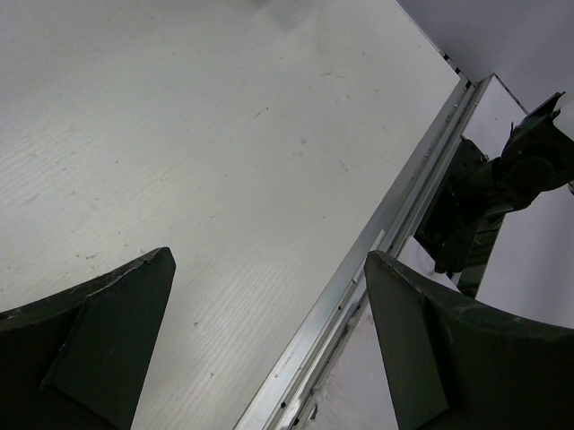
Distance of point column 20, row 211 from camera < 50 cm?
=> yes
Depth of the metal strip seen at column 378, row 241 from the viewer? [cm] Number only.
=> 36.9
How far off is point column 78, row 341 from whoever took this picture? [cm] Number only.
=> 8.3
Distance from camera: which is greater, point column 123, row 324 or the table seen at column 224, row 134?
=> table seen at column 224, row 134
Find the depth of point column 294, row 244. [cm] Number only.
=> 31.8
